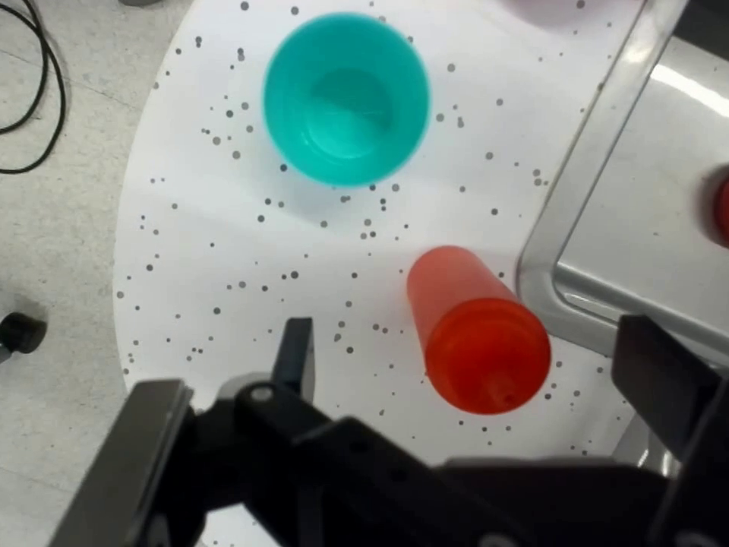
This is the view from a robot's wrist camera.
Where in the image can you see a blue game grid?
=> This image doesn't seem to have a blue game grid in it.
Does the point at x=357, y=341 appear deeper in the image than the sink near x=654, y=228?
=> No
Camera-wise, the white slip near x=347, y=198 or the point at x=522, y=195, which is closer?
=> I can't tell, because I don't see any white slip.
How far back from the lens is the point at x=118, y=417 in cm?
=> About 10.4 cm from the camera.
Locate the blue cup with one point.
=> x=348, y=99
